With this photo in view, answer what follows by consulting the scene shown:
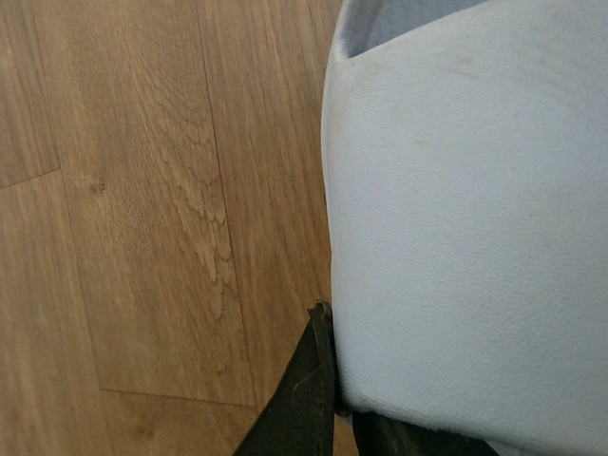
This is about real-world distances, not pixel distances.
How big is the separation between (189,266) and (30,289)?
12.6 centimetres

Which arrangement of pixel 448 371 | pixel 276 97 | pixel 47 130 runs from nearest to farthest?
pixel 448 371
pixel 276 97
pixel 47 130

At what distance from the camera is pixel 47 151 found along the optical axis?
212 mm

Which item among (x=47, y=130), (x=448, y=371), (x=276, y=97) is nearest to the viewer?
(x=448, y=371)

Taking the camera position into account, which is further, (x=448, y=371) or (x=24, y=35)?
(x=24, y=35)

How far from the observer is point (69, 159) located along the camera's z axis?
204 mm

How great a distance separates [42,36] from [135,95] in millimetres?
79

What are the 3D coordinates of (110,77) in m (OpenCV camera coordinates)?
(-0.096, -0.078, 0.187)

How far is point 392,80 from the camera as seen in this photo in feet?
0.230

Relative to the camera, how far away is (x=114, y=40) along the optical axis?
185 millimetres

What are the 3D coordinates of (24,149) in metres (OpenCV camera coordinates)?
(-0.164, -0.049, 0.221)

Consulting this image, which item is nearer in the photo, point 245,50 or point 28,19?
point 245,50

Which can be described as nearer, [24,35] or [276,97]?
[276,97]

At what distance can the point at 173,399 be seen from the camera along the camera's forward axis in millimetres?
186

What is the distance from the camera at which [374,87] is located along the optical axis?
7.2cm

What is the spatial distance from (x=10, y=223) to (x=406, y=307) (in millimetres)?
261

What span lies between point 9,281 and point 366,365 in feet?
0.852

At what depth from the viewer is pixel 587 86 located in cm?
6.6

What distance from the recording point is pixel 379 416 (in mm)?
64

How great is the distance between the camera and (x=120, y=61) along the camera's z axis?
0.604 ft

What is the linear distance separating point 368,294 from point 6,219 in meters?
0.257

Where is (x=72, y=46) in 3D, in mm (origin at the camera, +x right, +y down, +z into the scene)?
(-121, -98, 197)

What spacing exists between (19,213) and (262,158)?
17.4 cm
